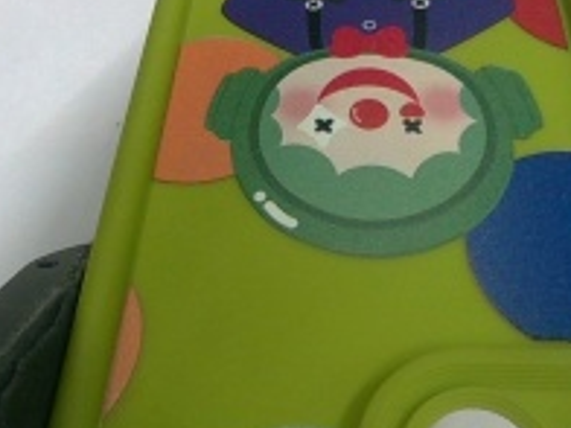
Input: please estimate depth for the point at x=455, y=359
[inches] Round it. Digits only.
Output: 3
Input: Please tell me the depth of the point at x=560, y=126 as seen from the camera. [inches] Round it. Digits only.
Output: 3
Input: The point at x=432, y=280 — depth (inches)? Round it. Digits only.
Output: 3
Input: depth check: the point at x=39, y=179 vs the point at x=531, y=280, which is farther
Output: point at x=39, y=179
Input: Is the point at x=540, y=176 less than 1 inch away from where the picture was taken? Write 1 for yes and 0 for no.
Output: 0
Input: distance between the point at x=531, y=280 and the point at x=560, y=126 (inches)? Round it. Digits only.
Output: 1
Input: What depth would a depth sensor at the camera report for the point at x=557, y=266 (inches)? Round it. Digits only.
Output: 3
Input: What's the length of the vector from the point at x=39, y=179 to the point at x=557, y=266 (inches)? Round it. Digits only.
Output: 6
